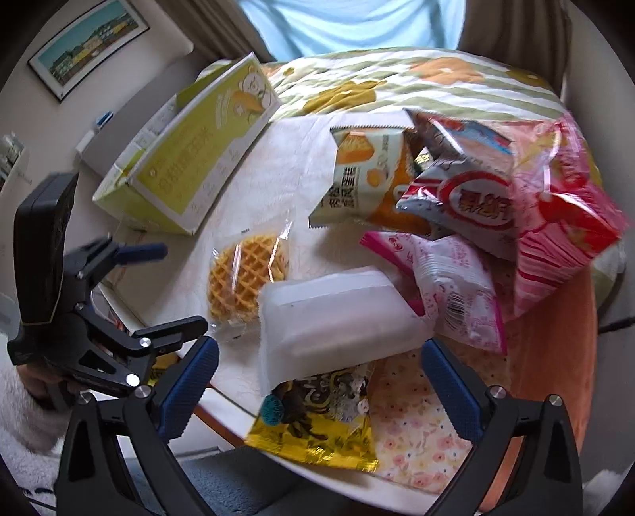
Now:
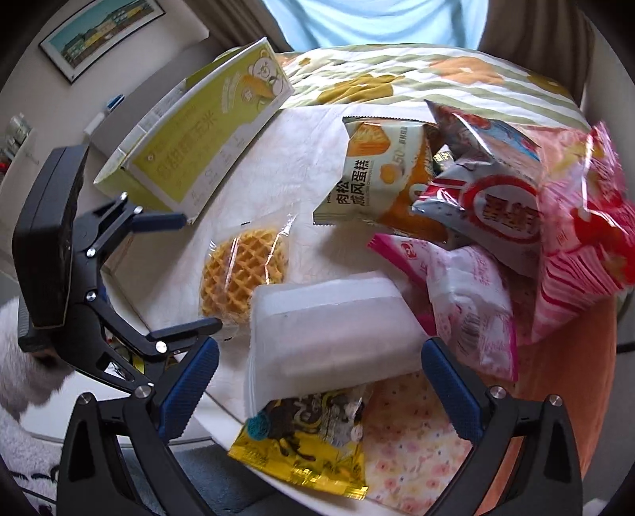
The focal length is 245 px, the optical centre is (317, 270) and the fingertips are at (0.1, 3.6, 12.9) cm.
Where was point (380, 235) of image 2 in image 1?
[370, 233]
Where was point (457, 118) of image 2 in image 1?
[432, 123]
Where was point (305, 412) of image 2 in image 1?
[315, 393]
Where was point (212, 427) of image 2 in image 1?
[226, 420]
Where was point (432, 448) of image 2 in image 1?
[434, 422]
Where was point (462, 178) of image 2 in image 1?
[438, 177]
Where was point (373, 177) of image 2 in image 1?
[360, 181]
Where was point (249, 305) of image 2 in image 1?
[256, 303]
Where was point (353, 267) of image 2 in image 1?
[348, 264]
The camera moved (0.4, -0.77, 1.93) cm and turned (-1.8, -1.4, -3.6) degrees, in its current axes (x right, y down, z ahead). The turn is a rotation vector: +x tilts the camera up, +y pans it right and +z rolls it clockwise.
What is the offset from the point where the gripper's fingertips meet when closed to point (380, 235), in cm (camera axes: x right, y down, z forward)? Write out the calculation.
Match in image 1: (370, 233)
Lens distortion: small
Corrected for the turn = (370, 233) rotated by (1.8, 1.4, 3.6) degrees = (379, 228)
Parallax in y = 228 - 235 = -7 px, too small to triangulate
Estimated depth ≈ 14.3 cm
Right of the camera = (x - centre x) · depth / focal length = (380 - 317) · 14.3 / 245 = 3.7 cm
Down from the camera = (y - centre y) · depth / focal length = (235 - 270) · 14.3 / 245 = -2.0 cm
From the fingertips = (right, down, depth) - fingertips = (3.7, -2.0, 14.3) - (0.1, 3.6, 12.9) = (3.6, -5.6, 1.4) cm
If I closed now, would that point be between the fingertips? no
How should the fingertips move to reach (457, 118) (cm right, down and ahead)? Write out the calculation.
Match in image 1: (432, 123)
Lens distortion: too large to triangulate
Estimated depth ≈ 12.2 cm
Right of the camera ≈ 9.5 cm
Down from the camera ≈ -10.4 cm
From the fingertips = (right, down, depth) - fingertips = (9.5, -10.4, 12.2) - (0.1, 3.6, 12.9) = (9.4, -14.0, -0.7) cm
If I closed now, would that point be between the fingertips? no
